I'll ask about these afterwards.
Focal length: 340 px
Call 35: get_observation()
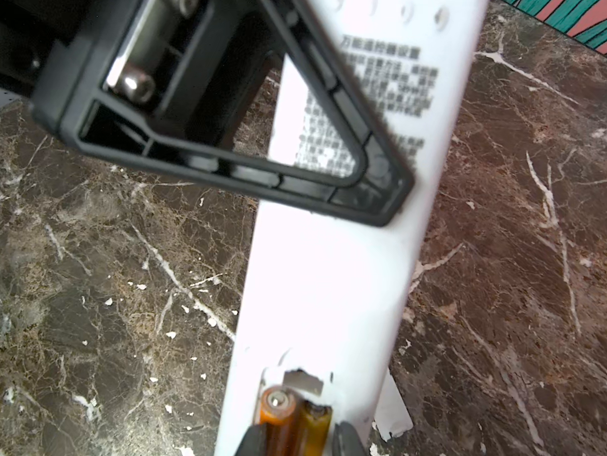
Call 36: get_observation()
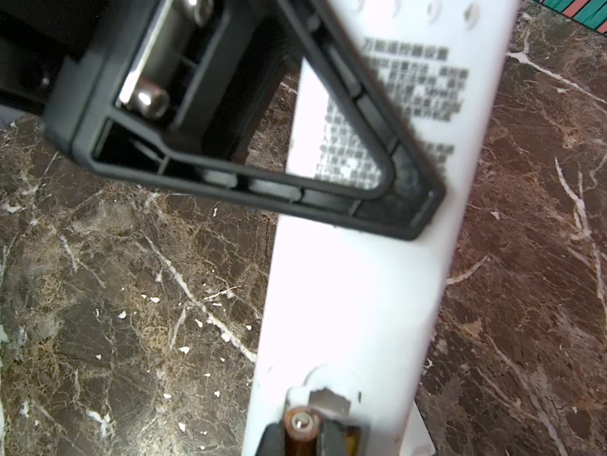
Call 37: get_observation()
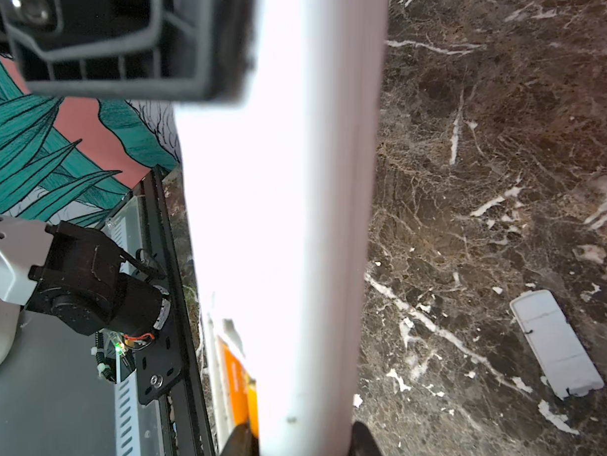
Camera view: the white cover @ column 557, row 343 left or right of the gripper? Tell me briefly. Should be right.
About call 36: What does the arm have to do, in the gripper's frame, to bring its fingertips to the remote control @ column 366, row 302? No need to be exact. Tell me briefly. 2cm right, 3cm up and 1cm forward from the fingertips.
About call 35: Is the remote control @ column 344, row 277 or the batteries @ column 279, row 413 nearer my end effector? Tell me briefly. Looks like the batteries.
